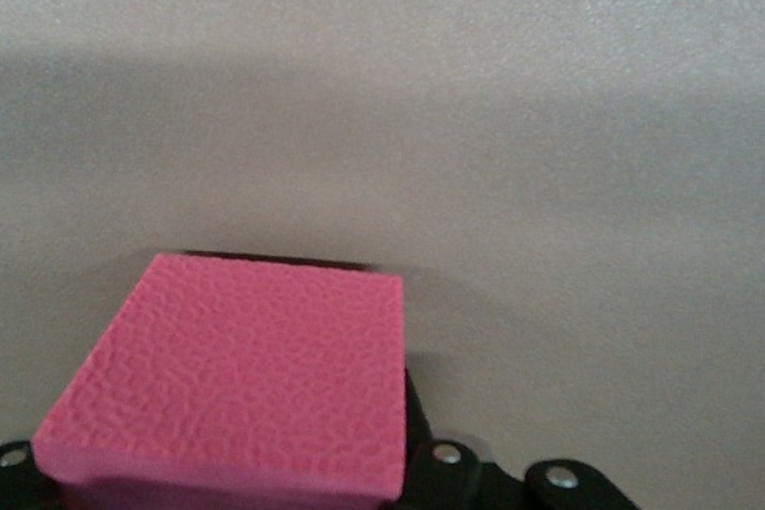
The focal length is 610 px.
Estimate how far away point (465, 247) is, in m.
0.15
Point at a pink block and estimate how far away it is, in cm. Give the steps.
Location: (229, 417)
Endpoints: (58, 402), (404, 402)
Size in pixels = 404 - 58 = 346 px
Physical size ≈ 6.0 cm
Distance from the camera = focal length · physical size / size in pixels = 610 · 6.0 / 346 = 10.6 cm
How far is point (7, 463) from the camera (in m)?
0.11
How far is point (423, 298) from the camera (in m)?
0.16
